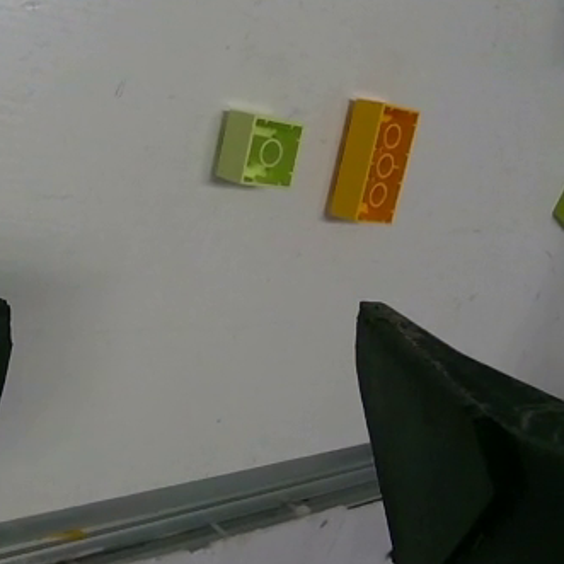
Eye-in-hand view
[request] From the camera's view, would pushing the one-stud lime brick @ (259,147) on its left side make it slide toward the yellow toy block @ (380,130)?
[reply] yes
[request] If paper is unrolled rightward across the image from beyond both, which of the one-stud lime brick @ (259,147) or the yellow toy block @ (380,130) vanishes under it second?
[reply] the yellow toy block
